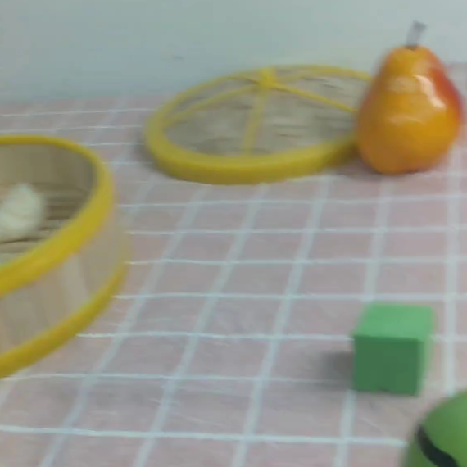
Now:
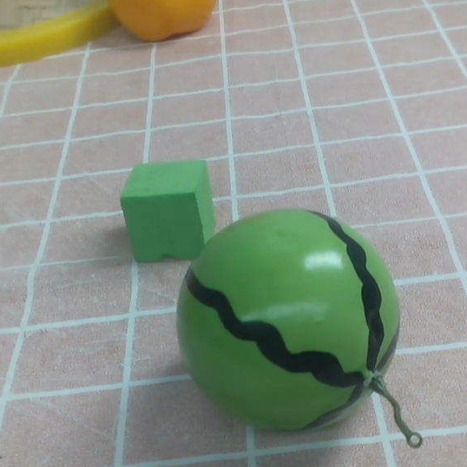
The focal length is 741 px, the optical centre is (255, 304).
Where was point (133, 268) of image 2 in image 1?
[347, 394]
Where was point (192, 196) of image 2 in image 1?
[416, 341]
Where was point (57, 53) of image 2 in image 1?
[297, 177]
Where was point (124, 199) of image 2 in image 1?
[356, 336]
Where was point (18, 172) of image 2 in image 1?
[253, 286]
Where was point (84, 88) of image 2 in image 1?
[318, 213]
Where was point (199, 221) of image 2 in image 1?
[418, 363]
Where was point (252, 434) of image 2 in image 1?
out of view
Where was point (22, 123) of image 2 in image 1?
[260, 240]
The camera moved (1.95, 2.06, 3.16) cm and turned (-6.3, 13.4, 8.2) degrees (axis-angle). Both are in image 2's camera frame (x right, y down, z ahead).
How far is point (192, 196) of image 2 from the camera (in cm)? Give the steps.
Same point in image 1: (416, 341)
Lens distortion: small
Corrected for the turn = (416, 341) rotated by (6.3, -13.4, -8.2) degrees = (239, 249)
Shift in y = 249 - 196 = 53 px
Pixels from centre = 249 - 304 = -55 px
Depth = (focal length · move down - pixels from centre · move ahead) / shift = (741 · 2.06 - (-55) · 3.16) / 53 = (1526.46 - (-173.8)) / 53 = 1700.26 / 53 = 32.1 cm
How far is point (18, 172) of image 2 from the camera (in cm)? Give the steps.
Same point in image 1: (253, 286)
Lens distortion: small
Corrected for the turn = (253, 286) rotated by (6.3, -13.4, -8.2) degrees = (67, 215)
Shift in x = 67 - 18 = 49 px
Pixels from centre = 67 - 255 = -188 px
Depth = (focal length · move right - pixels from centre · move ahead) / shift = (741 · 1.95 - (-188) · 3.16) / 49 = (1444.95 - (-594.08)) / 49 = 2039.03 / 49 = 41.6 cm
